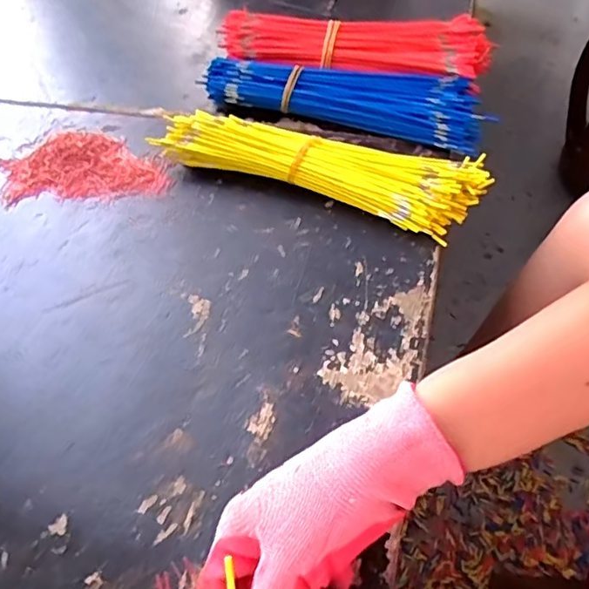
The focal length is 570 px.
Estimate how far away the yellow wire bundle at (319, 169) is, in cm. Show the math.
Opposite edges: (146, 140), (482, 195)
True size ≈ 27.9 cm
Size in the image = √((482 − 146)² + (195 − 140)²) = 340 px
Depth = focal length × true size ÷ size in the image = 570 × 27.9 ÷ 340 = 46.8 cm
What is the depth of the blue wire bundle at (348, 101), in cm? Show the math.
Opposite edges: (209, 63), (494, 120)
True size ≈ 26.4 cm
Size in the image = √((494 − 209)² + (120 − 63)²) = 291 px
Depth = focal length × true size ÷ size in the image = 570 × 26.4 ÷ 291 = 51.7 cm
